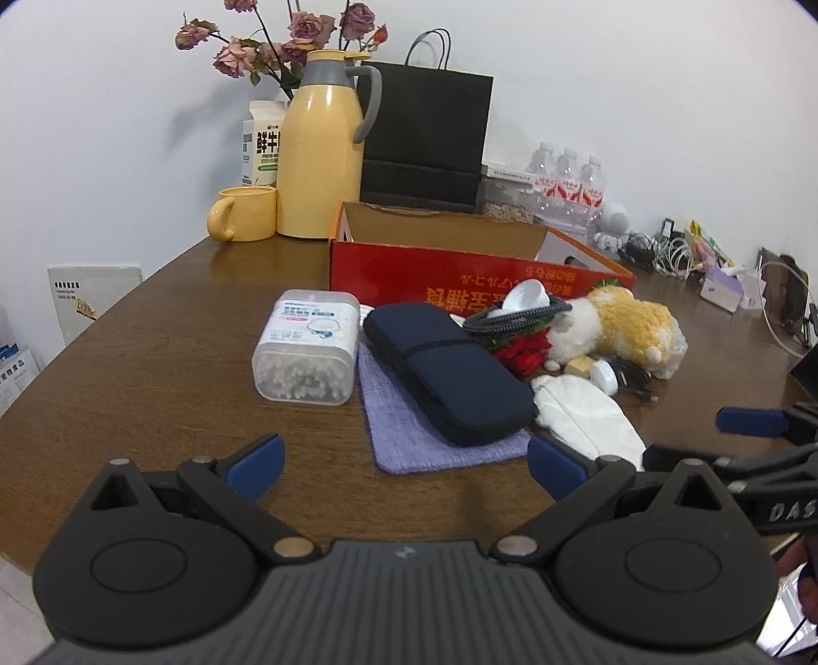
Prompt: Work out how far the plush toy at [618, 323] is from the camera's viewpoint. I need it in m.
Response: about 0.285 metres

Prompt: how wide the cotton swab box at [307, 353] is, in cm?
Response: about 6.1 centimetres

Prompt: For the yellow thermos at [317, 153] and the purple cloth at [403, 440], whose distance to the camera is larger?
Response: the yellow thermos

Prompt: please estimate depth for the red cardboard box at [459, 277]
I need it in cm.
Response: about 34.3 centimetres

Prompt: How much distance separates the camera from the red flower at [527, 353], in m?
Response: about 0.271 metres

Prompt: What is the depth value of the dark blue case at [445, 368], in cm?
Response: about 23.8 centimetres

